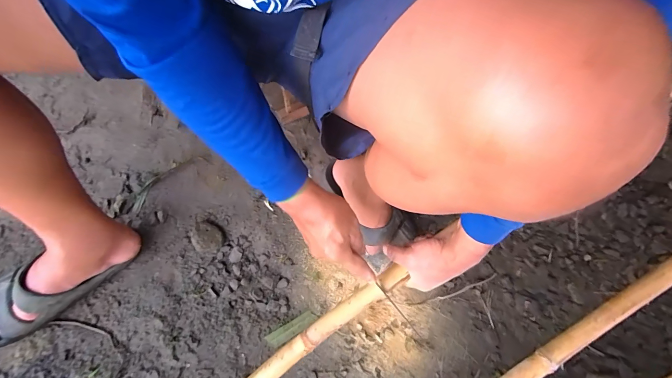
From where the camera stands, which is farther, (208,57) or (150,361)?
(150,361)

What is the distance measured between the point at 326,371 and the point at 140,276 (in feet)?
1.283

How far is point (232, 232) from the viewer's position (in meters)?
0.631

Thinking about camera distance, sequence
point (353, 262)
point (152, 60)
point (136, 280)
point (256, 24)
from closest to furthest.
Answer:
1. point (152, 60)
2. point (256, 24)
3. point (353, 262)
4. point (136, 280)

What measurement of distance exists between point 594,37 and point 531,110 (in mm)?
36

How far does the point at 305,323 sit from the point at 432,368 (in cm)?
24.5

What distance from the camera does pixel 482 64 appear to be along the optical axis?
0.154 meters

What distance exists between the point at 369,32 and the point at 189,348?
0.597m

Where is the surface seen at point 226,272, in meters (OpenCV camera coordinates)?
(-0.214, 0.163, 0.613)

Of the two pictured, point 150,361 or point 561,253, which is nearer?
point 150,361

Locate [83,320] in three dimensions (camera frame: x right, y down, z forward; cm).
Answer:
(-45.5, 23.7, 56.5)

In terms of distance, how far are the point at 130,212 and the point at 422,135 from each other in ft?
2.103

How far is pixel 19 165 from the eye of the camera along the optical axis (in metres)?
0.388

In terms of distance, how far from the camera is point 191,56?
10.65 inches

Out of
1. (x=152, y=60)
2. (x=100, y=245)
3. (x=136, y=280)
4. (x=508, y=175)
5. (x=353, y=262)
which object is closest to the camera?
(x=508, y=175)

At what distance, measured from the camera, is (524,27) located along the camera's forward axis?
0.141m

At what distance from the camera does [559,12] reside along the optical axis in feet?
0.444

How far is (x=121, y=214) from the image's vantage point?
24.57 inches

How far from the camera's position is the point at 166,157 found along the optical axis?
0.667 m

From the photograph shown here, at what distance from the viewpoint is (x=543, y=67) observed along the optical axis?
0.438 feet

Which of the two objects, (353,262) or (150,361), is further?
(150,361)

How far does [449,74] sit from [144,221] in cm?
64.6

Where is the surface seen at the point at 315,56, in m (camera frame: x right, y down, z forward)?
(-0.020, -0.127, 0.300)
